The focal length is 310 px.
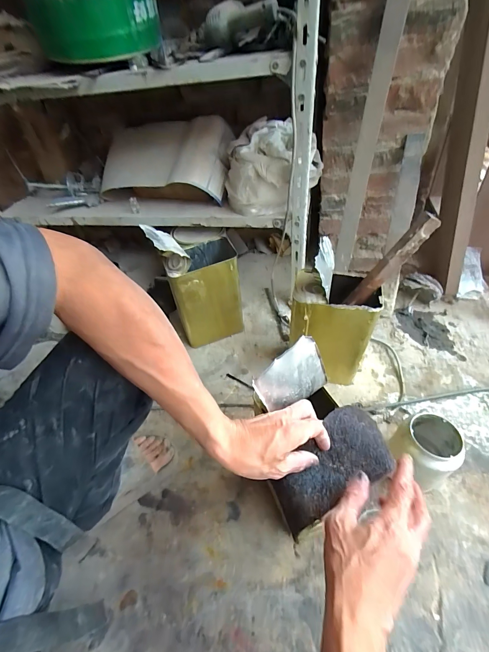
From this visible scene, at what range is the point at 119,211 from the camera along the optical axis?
0.893m

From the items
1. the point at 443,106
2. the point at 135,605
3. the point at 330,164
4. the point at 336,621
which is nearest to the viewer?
the point at 336,621

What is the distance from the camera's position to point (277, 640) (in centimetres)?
47.3

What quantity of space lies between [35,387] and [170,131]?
827 mm

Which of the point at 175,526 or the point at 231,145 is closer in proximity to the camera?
the point at 175,526

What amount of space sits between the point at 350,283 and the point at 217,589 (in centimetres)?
59.7

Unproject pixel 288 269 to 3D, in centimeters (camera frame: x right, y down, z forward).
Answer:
(15.5, -20.2, 109.3)

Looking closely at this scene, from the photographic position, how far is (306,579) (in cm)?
51.7

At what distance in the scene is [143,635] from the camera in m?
0.480

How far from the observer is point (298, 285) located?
2.009ft

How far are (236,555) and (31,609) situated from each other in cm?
31.8

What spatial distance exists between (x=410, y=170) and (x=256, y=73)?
42.7cm

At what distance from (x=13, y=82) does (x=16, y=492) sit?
0.826 metres

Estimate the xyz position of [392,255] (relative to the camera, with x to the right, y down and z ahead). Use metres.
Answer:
(0.272, -0.130, 0.568)

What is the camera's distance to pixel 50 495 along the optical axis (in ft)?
1.232

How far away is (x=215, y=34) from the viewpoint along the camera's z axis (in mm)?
599

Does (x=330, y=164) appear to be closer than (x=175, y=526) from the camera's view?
No

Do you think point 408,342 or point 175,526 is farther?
point 408,342

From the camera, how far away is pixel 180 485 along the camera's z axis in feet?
2.057

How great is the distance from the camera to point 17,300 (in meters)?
0.239

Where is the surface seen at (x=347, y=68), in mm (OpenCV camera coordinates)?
(214, -533, 624)

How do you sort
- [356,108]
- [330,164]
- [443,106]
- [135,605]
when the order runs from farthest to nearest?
[443,106]
[330,164]
[356,108]
[135,605]

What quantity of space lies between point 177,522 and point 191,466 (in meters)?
0.102
